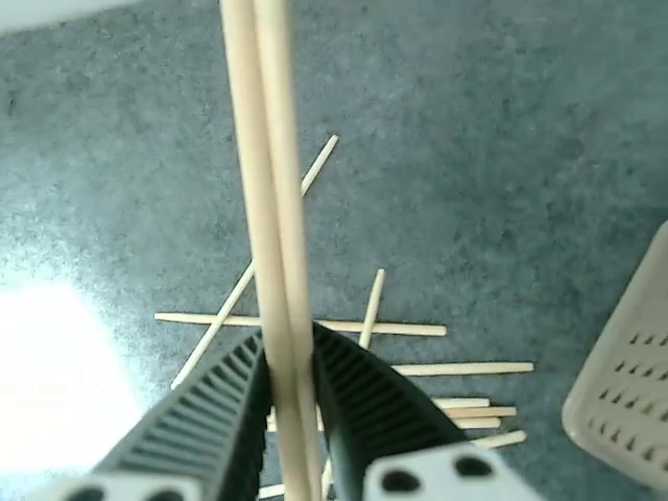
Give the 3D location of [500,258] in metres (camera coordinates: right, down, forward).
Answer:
(0.103, 0.004, 0.288)

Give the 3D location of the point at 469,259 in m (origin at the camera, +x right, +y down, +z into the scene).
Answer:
(0.085, 0.005, 0.291)

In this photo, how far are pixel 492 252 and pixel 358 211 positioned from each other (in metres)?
0.087

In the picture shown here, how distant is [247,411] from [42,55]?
0.403 meters

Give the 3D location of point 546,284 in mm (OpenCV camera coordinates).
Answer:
(127, 19, 281)

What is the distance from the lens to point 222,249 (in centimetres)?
32.2

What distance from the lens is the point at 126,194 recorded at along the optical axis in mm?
343

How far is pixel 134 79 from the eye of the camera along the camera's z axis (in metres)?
0.357

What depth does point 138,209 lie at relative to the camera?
1.113 feet

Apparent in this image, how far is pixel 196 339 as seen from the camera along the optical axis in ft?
1.034

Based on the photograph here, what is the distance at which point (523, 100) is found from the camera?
300mm

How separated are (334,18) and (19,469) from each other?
384 mm

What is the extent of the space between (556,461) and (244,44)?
10.87 inches

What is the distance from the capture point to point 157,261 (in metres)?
0.330

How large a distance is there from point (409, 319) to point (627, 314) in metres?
0.120

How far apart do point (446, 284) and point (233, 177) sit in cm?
16.1

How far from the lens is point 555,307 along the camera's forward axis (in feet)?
0.912

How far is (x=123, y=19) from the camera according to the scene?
0.368 metres
